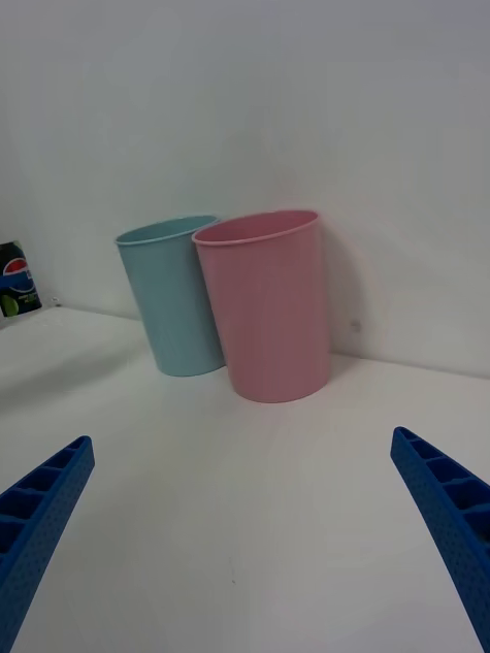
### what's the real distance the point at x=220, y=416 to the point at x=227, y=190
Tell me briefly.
Looks like 34 centimetres.

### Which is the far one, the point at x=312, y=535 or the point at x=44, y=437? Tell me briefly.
Farther: the point at x=44, y=437

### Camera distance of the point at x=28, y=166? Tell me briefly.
Roughly 91 centimetres from the viewpoint.

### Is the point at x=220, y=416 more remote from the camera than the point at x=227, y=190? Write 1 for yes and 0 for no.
0

